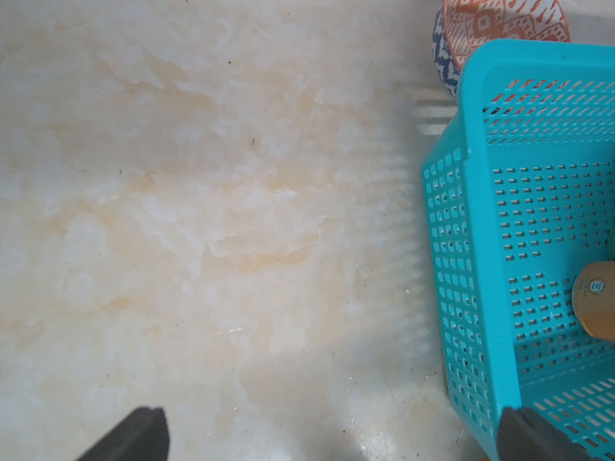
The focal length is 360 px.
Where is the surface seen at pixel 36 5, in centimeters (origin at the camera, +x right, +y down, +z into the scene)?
(-16.7, -13.1, 22.3)

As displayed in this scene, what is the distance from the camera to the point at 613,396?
0.294 m

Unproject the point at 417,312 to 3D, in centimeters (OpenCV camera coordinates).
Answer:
(8.6, 5.9, 28.2)

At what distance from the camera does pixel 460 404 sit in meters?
0.257

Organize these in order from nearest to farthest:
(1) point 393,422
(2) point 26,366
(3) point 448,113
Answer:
(2) point 26,366 < (1) point 393,422 < (3) point 448,113

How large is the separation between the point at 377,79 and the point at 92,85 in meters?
0.202

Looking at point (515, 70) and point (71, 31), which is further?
point (71, 31)

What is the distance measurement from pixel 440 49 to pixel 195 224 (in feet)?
0.678

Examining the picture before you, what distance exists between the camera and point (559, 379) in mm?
310

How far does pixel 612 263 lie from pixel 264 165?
299mm

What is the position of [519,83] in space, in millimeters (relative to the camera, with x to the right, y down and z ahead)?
(131, -85, 213)

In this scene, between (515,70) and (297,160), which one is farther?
(297,160)

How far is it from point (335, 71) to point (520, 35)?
152 mm

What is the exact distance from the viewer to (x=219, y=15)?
0.828ft

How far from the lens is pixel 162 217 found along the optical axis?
237 mm

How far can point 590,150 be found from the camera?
1.075ft

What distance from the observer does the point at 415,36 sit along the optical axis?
0.965 feet

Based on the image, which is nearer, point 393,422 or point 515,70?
point 515,70

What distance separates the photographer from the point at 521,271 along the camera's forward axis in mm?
309

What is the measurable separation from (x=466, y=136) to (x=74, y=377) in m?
0.256

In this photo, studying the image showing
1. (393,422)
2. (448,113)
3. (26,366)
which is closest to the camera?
(26,366)

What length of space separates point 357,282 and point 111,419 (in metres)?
0.175

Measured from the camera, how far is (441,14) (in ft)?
0.790
